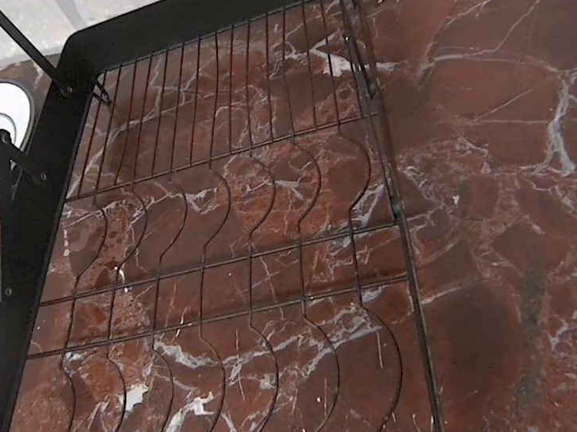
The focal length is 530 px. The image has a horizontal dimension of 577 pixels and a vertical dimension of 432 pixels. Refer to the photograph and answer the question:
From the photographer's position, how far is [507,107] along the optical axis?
1.263ft

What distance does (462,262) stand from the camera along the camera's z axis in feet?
1.122

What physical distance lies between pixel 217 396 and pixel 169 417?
3.5 cm

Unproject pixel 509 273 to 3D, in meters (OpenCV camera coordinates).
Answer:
(0.134, 0.032, 0.329)

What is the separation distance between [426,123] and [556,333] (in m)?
0.165

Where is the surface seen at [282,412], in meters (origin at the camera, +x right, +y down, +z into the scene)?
(-0.004, 0.110, 0.335)

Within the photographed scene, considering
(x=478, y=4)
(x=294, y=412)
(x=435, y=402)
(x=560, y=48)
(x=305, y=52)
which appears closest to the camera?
(x=435, y=402)

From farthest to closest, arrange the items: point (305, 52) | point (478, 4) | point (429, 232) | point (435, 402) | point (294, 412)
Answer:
1. point (305, 52)
2. point (478, 4)
3. point (429, 232)
4. point (294, 412)
5. point (435, 402)

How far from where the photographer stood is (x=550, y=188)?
0.346m

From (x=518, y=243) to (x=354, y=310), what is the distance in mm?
110

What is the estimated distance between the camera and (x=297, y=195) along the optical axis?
0.408 metres

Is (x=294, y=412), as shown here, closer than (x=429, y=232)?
Yes

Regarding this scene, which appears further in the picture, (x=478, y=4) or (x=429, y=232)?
(x=478, y=4)

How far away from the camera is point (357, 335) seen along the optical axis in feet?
1.123

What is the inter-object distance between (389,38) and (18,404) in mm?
401

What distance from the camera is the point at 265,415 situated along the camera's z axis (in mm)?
338

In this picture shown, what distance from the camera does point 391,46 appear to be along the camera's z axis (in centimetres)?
45.1

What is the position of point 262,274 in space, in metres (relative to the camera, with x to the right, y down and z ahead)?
(-0.019, 0.038, 0.386)

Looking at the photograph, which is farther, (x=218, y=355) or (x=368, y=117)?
(x=368, y=117)

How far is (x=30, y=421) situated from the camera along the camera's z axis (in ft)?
1.286

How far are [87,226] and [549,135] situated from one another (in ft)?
1.237

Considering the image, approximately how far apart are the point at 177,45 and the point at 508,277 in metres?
0.361

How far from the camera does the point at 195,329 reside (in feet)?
1.258
